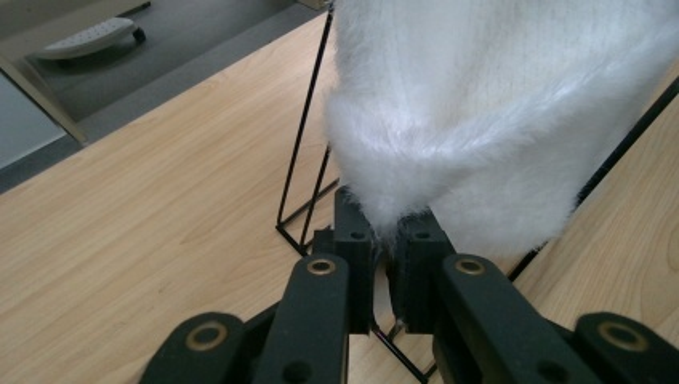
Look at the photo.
Compared with point (215, 136), point (20, 159) is farther from the lens by 0.755m.
Looking through the camera, point (226, 128) is about 0.367m away.
Straight-line distance, point (530, 103) to point (215, 136): 0.328m.
The distance between the lens and point (465, 165) is 0.090m.
The depth of point (192, 156) is 0.348m.
The distance between the camera and point (530, 103) comes out to 0.087m.
The actual distance between point (465, 165) and point (226, 128) is close to 0.322m.
The depth at point (84, 111) is 1.330m.
